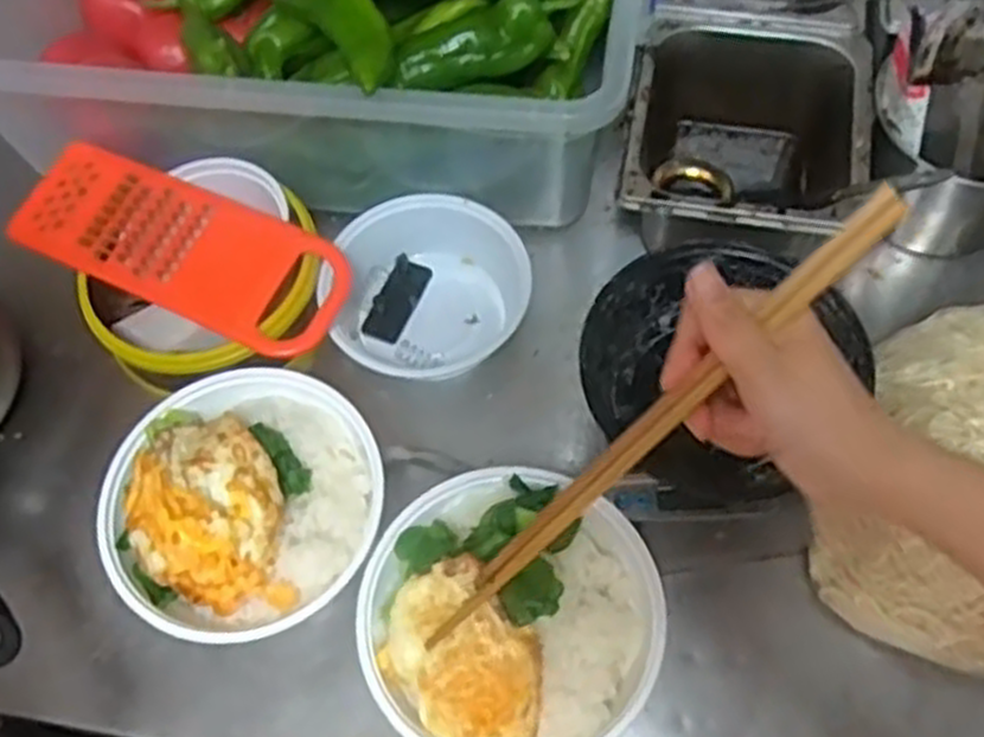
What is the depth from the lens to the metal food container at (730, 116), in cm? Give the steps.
Edge pixels: (629, 131), (872, 131)
Actual size across the line of sight ~ 17.5 cm
Size in pixels = 872 - 629 = 243 px
Focal length ~ 930 px
Distance = focal length * actual size / size in pixels = 930 * 17.5 / 243 = 67.0 cm
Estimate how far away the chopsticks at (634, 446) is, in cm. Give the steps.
Edge pixels: (427, 650), (899, 193)
Actual size across the line of sight ~ 31.2 cm
Size in pixels = sqrt((899 - 427)**2 + (650 - 193)**2) = 657 px
Distance = focal length * actual size / size in pixels = 930 * 31.2 / 657 = 44.2 cm
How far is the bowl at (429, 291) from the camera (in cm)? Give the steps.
Edge pixels: (351, 287), (532, 286)
Actual size across the line of sight ~ 12.9 cm
Size in pixels = sqrt((532 - 351)**2 + (287 - 286)**2) = 181 px
Distance = focal length * actual size / size in pixels = 930 * 12.9 / 181 = 66.3 cm
